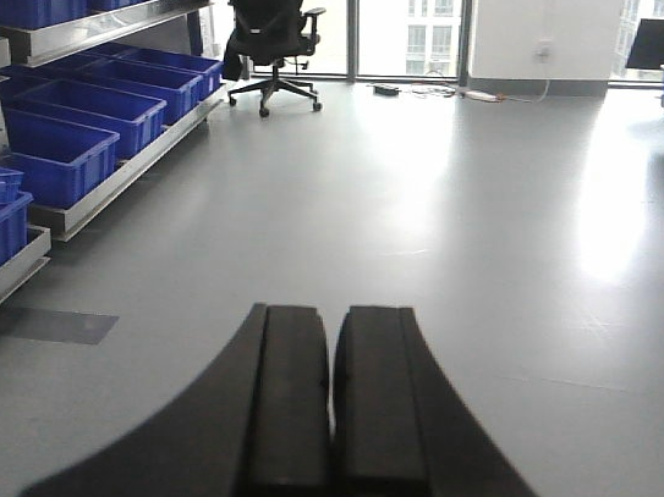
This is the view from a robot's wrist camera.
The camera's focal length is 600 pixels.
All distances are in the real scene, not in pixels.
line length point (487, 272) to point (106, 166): 133 centimetres.
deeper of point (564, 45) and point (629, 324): Point (564, 45).
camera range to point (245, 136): 323 centimetres.
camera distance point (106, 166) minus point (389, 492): 199 centimetres.
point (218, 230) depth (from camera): 223 centimetres.
